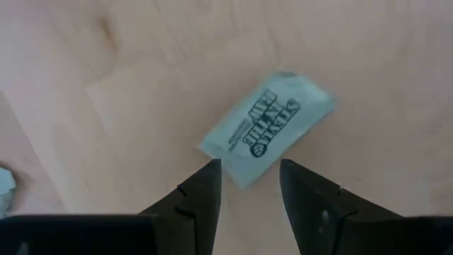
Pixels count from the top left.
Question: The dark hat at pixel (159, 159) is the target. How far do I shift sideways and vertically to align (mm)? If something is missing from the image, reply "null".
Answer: null

Question: Locate a single sachet with one point. If something is missing from the image, reply "null".
Answer: (268, 127)

